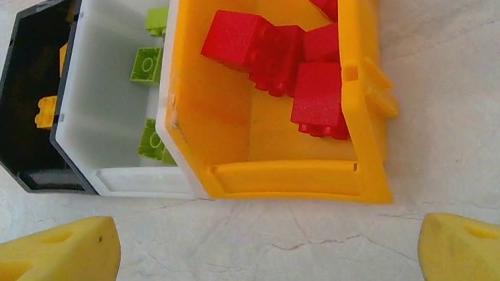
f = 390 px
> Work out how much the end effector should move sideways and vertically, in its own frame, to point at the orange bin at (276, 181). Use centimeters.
Right 0.7 cm, then down 8.0 cm.
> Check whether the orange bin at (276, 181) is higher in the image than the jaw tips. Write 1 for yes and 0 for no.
1.
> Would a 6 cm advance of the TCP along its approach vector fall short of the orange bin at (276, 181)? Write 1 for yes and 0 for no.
1
